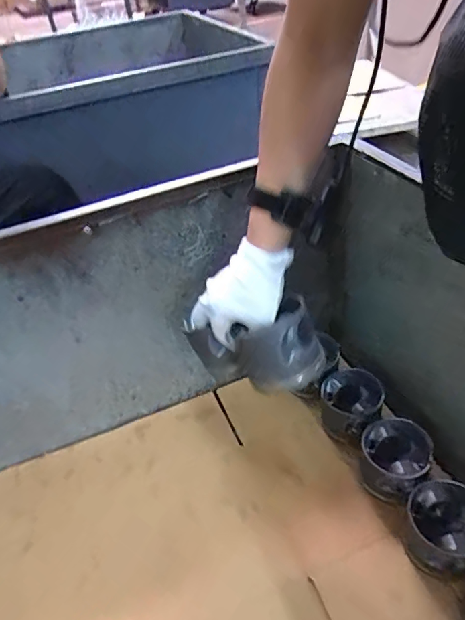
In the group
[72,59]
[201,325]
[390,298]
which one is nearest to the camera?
[201,325]

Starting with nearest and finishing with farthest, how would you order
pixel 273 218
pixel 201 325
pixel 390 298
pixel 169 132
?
pixel 273 218
pixel 201 325
pixel 390 298
pixel 169 132

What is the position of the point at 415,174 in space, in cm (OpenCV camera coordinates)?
(20.9, -15.5, 52.8)

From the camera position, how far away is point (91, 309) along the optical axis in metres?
0.633

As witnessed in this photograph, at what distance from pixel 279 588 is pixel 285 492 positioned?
12.1cm

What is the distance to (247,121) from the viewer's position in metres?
1.227

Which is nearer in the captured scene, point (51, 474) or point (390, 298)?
point (390, 298)

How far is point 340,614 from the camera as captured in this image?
54.4cm

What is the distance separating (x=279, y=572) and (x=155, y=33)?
1.657 m

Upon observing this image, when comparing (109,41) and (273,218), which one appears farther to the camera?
(109,41)

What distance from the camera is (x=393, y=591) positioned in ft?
1.820

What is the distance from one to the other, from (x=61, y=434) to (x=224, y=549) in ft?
1.018

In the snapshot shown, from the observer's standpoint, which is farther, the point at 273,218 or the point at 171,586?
the point at 171,586

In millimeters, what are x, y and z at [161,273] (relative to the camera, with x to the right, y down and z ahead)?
(-99, -50, 639)

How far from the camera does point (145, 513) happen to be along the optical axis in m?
0.661

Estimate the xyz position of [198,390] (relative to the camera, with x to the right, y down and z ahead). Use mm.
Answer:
(-59, 138, 799)

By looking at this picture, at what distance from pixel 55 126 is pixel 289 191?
2.516 feet

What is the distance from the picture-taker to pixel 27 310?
591mm

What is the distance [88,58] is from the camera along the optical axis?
1.487 meters

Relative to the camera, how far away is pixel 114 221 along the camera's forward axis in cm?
56.4

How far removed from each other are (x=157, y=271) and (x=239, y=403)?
28.0 centimetres

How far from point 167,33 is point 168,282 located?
1.333m

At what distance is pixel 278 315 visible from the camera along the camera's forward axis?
19.25 inches
